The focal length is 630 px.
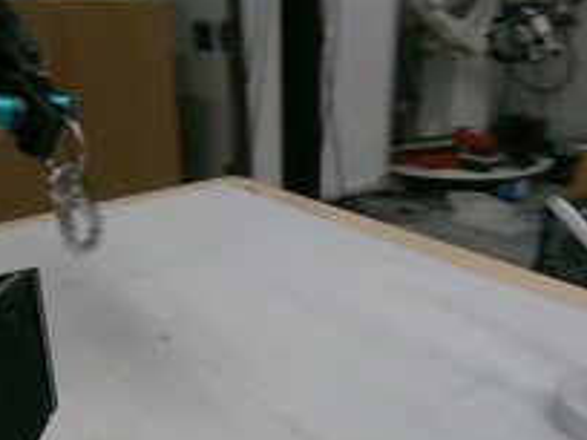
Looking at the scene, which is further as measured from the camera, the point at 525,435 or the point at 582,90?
the point at 582,90

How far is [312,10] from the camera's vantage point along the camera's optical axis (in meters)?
1.501

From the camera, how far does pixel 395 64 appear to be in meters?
2.697

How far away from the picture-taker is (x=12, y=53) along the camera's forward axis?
12.58 inches

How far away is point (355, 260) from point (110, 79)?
5.457 ft

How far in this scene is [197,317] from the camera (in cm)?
43.8

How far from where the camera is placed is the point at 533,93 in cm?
315.0

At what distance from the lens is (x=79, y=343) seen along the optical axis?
1.324 feet

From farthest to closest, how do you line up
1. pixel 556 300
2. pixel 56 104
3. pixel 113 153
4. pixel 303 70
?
pixel 113 153
pixel 303 70
pixel 556 300
pixel 56 104

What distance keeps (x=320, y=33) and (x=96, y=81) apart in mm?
807

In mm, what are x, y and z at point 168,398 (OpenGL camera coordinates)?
(-70, -100, -344)

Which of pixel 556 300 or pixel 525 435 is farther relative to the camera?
pixel 556 300

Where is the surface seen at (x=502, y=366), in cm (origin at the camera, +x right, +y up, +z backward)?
(12.6, -8.9, -37.4)

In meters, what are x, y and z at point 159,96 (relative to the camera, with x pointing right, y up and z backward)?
(-0.449, 0.412, -2.120)

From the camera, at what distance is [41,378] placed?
8.7cm

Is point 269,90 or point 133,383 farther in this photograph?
point 269,90

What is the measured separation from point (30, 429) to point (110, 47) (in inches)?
80.43

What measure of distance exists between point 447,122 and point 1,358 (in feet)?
10.019

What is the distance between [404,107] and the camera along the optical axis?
9.763 ft

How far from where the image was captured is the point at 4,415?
0.076 m

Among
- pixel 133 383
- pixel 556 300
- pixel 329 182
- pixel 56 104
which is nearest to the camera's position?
pixel 56 104

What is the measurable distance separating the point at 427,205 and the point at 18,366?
276.7 centimetres

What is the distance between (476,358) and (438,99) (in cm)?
275.4
